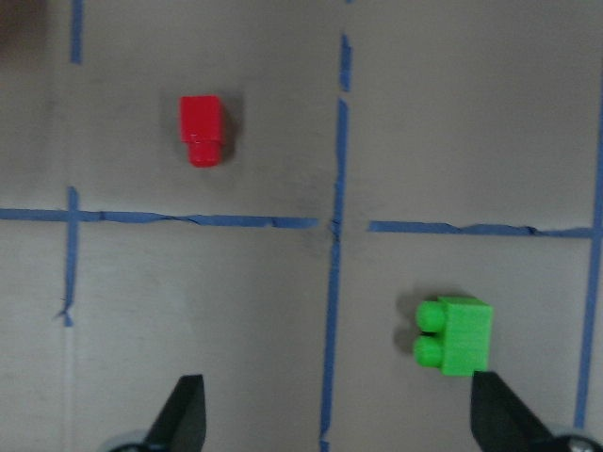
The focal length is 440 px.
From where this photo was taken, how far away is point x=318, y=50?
~15.3 inches
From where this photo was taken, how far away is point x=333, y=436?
~16.2 inches
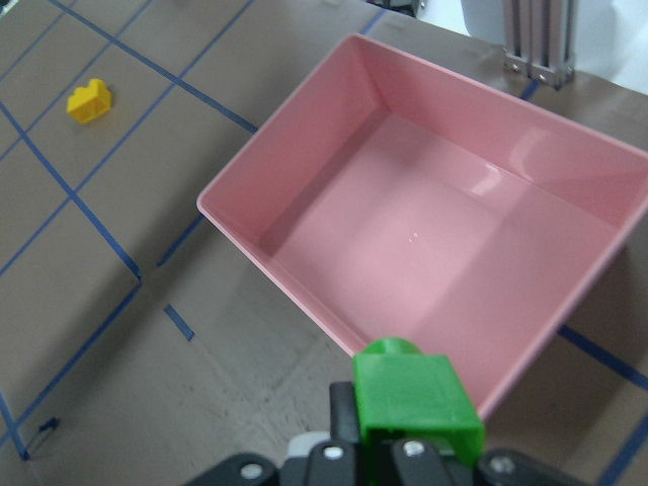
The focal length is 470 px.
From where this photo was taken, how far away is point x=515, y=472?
~4.0 inches
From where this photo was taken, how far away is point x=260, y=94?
~25.9 inches
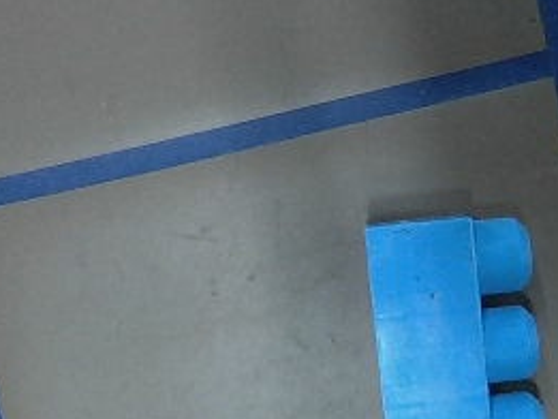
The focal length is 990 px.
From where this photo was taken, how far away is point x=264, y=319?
~14.7 inches
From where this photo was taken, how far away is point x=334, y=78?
~14.5 inches
